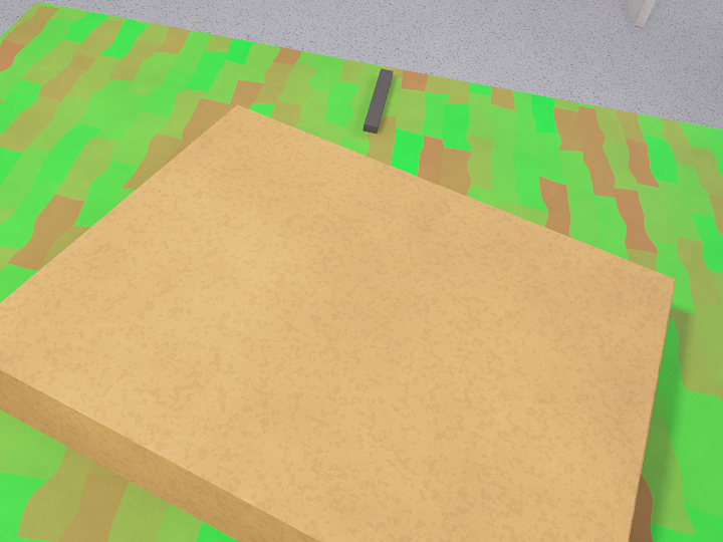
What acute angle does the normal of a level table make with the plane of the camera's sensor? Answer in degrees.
46
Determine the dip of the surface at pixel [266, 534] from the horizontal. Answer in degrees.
90
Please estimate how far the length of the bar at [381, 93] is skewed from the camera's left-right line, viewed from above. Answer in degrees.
80
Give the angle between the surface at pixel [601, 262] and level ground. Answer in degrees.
0
